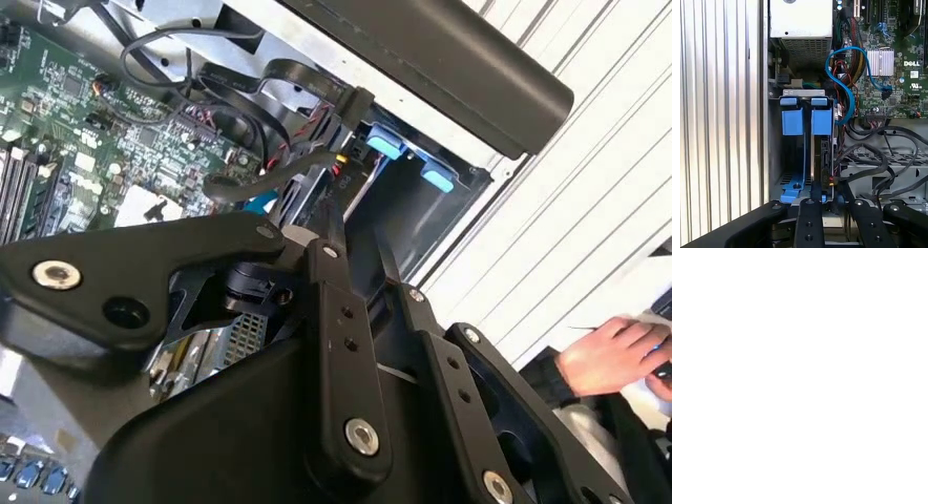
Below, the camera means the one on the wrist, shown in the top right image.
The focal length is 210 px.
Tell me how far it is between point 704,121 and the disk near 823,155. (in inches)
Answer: 10.3 in
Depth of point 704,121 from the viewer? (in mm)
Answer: 383 mm
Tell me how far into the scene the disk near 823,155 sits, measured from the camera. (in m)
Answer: 0.221 m
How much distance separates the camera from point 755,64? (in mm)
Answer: 377 mm
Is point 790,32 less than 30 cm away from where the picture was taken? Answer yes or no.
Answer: yes
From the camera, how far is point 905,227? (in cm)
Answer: 9.8 cm
